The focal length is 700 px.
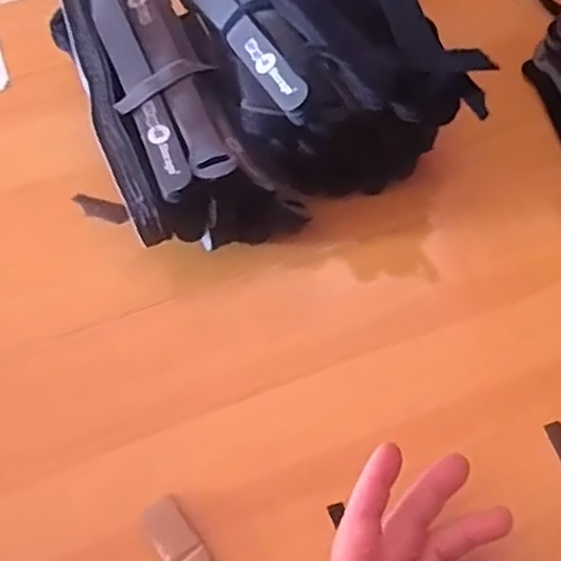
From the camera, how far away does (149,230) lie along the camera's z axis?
422 mm

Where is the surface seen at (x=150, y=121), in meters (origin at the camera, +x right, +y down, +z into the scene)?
(-0.077, -0.096, 0.432)

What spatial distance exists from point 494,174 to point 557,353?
15.1 centimetres

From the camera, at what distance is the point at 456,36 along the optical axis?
1.794ft

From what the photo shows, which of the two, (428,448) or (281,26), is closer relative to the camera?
(281,26)

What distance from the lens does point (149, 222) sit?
0.420 meters

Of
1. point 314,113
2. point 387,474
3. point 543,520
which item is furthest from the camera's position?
point 543,520

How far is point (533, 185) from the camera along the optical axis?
1.741 ft

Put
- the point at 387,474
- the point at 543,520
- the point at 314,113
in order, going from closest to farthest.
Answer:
the point at 387,474 → the point at 314,113 → the point at 543,520

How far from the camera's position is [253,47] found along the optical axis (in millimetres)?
420

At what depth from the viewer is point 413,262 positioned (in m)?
0.559

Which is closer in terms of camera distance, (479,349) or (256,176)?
(256,176)

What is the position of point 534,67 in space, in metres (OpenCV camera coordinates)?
(0.185, -0.156, 0.495)

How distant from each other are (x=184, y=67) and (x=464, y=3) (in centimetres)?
24.5

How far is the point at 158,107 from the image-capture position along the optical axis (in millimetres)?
435

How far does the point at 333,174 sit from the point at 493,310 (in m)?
0.194

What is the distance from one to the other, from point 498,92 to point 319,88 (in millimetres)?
196

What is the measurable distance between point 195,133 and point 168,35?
0.083 metres

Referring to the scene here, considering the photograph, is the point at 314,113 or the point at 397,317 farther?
the point at 397,317

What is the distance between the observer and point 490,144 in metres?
0.533

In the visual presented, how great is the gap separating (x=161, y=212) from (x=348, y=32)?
149 mm

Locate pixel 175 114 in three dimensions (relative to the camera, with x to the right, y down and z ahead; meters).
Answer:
(-0.062, -0.100, 0.431)

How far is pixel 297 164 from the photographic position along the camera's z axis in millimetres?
441
